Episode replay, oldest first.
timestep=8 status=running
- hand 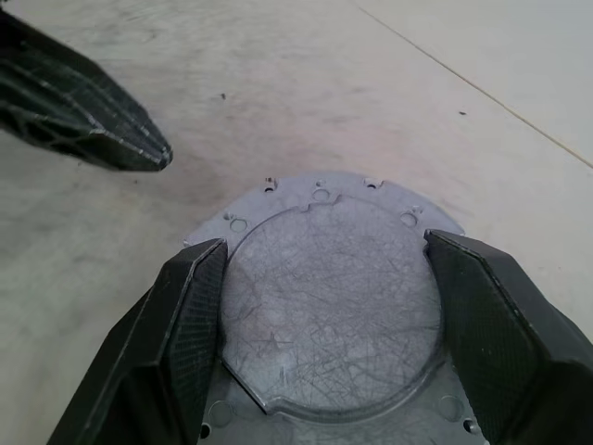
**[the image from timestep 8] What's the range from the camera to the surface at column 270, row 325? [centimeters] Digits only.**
8.7

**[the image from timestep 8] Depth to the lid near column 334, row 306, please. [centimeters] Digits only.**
9.0

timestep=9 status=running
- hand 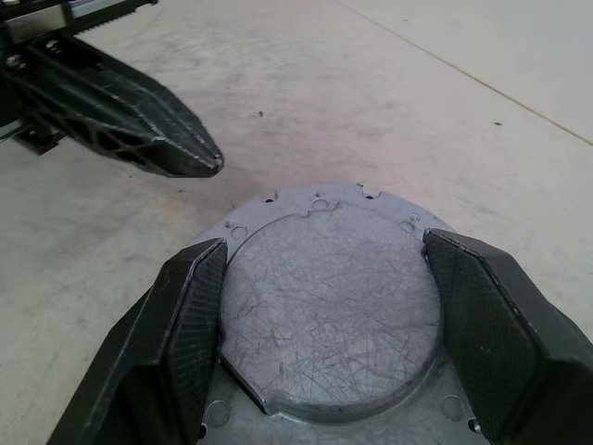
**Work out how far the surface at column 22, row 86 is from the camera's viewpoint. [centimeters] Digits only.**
10.8

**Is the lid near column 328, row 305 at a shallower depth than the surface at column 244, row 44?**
yes

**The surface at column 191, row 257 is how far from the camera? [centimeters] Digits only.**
8.6

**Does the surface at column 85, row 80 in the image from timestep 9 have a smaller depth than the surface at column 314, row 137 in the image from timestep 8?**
yes

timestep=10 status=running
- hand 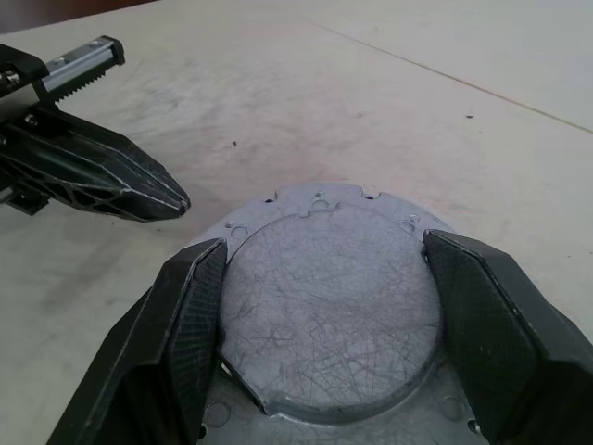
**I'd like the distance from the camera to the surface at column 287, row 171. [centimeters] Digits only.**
21.6

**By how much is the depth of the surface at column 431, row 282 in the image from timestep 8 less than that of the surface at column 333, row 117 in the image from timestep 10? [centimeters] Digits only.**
16.0

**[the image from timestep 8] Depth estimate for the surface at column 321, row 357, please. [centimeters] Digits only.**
8.2

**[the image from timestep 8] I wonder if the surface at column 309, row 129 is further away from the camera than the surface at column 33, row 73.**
yes

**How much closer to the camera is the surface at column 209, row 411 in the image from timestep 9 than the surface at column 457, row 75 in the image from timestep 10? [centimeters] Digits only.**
20.4

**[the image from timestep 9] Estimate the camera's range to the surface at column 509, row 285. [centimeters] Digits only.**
6.6

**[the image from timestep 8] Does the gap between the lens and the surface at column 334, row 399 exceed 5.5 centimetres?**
yes

